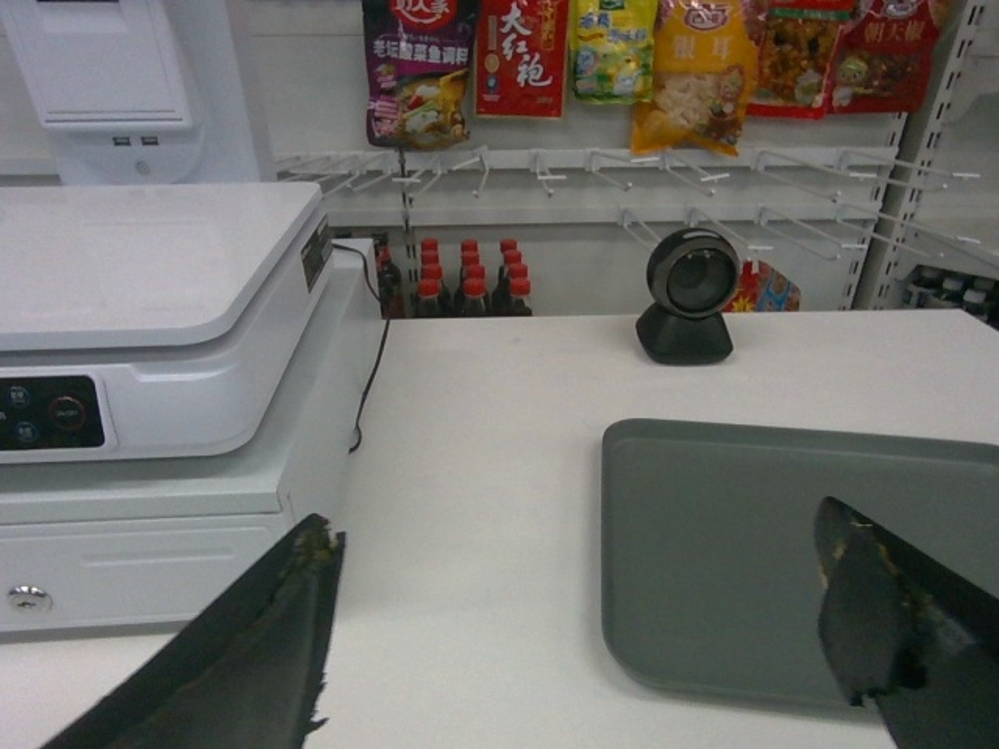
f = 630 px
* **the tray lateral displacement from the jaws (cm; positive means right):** +12
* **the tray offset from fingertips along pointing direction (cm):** 21
